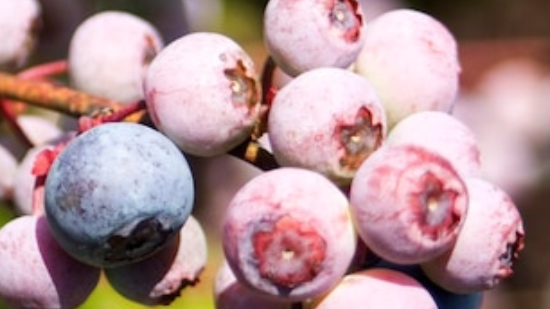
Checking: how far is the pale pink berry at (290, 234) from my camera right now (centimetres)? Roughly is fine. That's 16 centimetres.
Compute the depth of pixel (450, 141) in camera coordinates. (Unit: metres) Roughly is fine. It's roughly 0.17 metres from the lens.
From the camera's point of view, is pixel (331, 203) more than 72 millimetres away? Yes.
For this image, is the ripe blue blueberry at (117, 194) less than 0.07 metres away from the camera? No.
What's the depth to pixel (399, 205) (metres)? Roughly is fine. It's roughly 0.16 metres from the lens.
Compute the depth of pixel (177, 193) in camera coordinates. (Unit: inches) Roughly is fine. Estimated at 6 inches.
